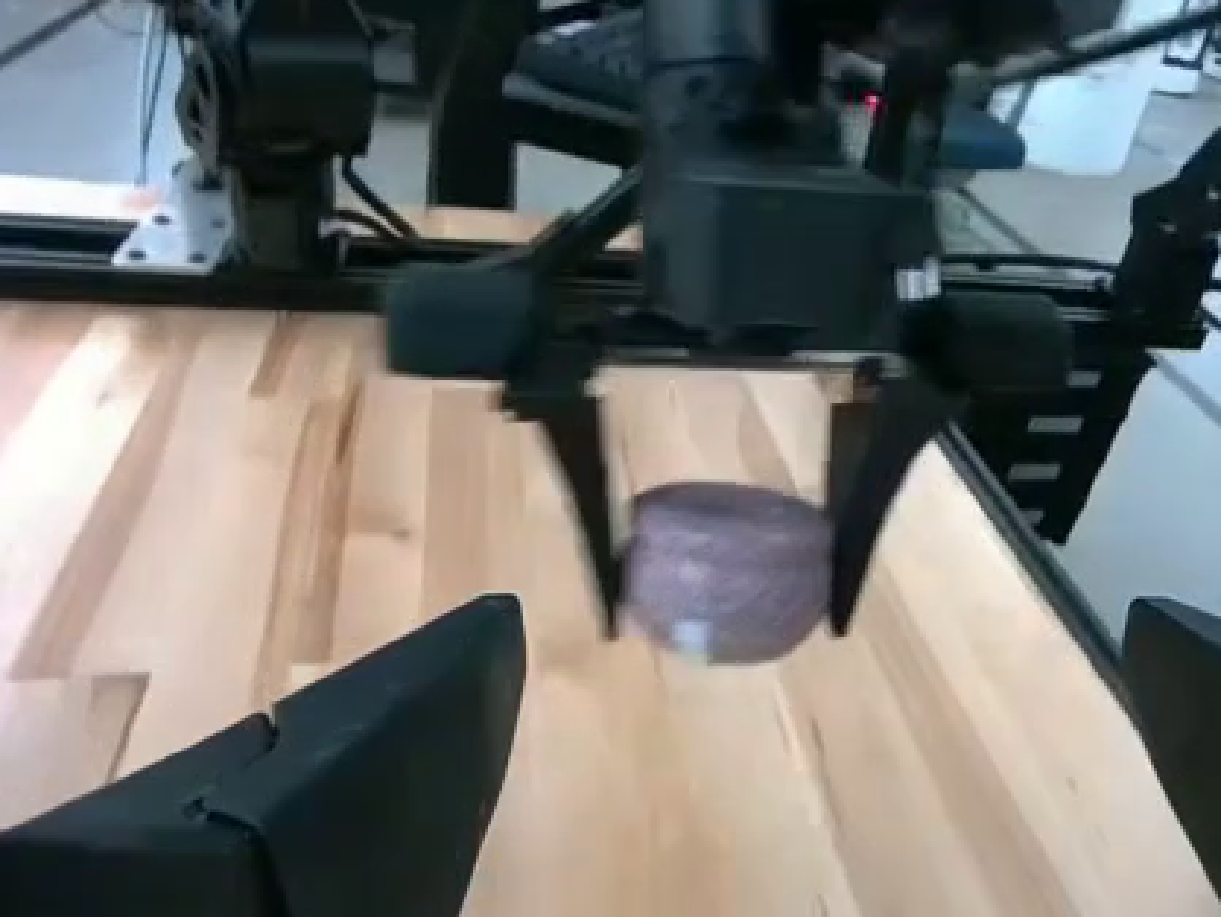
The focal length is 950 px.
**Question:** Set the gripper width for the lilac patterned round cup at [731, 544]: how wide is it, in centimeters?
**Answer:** roughly 5.6 cm

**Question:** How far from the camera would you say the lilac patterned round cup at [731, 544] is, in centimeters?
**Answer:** Somewhere near 25.4 cm.

